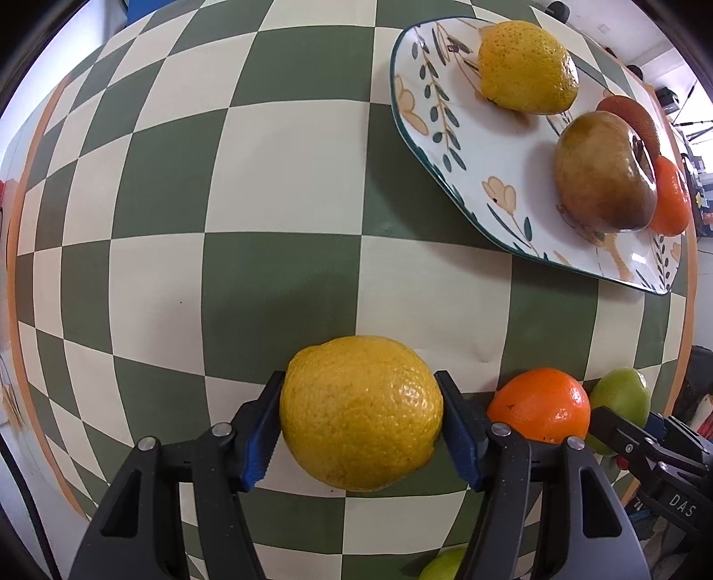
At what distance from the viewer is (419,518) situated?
0.136 meters

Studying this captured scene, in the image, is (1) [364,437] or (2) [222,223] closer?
(1) [364,437]

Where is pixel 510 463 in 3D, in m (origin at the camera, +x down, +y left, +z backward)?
(0.043, -0.041, -0.057)

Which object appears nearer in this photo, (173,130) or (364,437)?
(364,437)

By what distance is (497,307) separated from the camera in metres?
0.124

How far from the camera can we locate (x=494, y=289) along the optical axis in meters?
0.124

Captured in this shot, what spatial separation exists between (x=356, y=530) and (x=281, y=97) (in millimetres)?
264

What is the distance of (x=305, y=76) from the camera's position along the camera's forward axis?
4.29 inches

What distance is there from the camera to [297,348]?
12.3cm

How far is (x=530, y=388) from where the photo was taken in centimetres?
10.2

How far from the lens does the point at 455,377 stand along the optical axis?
12.7 centimetres

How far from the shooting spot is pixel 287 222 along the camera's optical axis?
0.384 feet

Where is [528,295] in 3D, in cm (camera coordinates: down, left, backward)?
(-0.4, -9.0, -12.5)

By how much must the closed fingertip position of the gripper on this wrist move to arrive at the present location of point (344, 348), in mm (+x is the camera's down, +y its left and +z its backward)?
(-19, 5, 38)

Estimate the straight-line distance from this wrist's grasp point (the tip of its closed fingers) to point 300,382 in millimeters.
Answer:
47

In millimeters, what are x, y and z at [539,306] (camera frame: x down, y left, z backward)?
(2, -99, -126)

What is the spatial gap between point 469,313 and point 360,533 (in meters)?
0.159

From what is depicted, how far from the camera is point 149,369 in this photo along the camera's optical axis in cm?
12.1

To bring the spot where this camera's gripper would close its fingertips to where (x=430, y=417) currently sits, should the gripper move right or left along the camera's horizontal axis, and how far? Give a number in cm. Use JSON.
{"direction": "right", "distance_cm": 2.4}

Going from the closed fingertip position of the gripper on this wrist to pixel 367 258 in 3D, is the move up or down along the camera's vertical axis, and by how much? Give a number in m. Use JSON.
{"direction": "up", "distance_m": 0.055}

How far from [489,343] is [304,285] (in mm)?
95

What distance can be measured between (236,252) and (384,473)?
4.37 inches

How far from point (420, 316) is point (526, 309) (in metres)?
0.061

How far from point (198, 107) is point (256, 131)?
5.0cm
